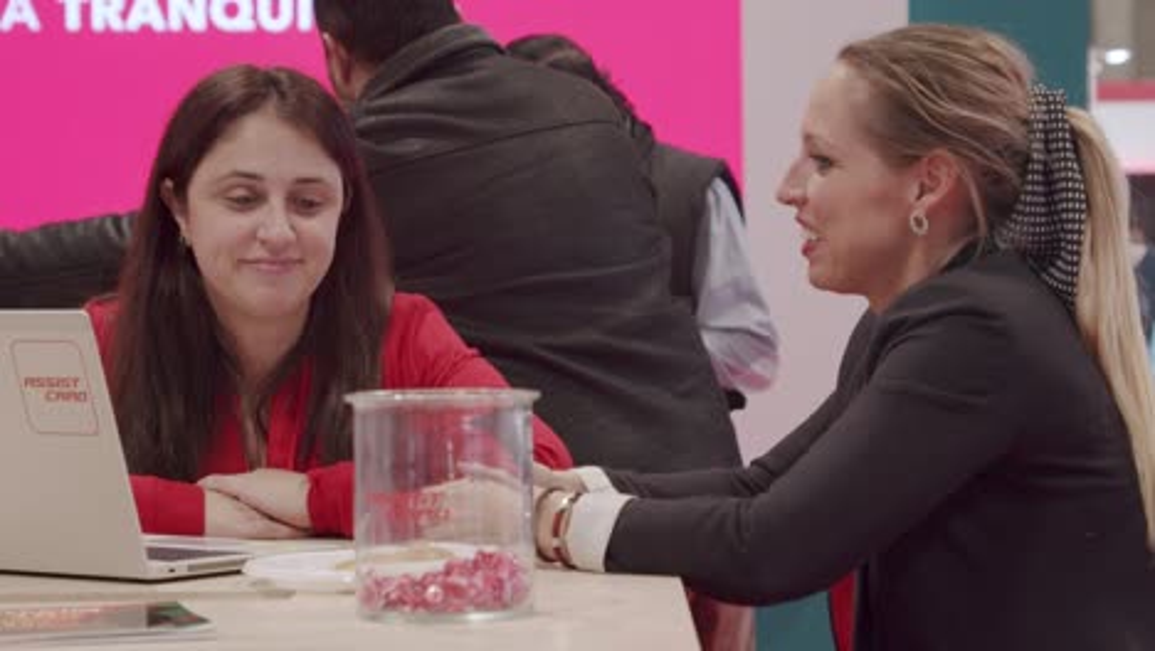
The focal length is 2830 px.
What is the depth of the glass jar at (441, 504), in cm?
184.0
